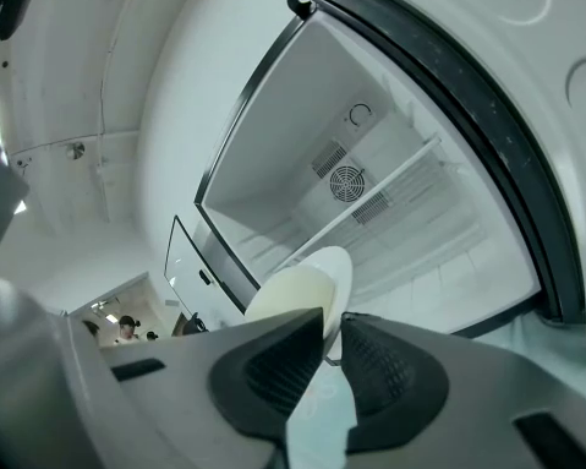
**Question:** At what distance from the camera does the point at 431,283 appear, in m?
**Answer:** about 0.282 m

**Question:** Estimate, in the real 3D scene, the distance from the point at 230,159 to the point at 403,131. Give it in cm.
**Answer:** about 31.7 cm

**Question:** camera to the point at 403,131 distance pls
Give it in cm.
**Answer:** about 27.5 cm

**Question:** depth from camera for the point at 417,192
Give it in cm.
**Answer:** about 30.8 cm

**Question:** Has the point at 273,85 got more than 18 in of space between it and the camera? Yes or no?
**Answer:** no

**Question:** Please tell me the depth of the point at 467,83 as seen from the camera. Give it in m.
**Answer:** about 0.057 m

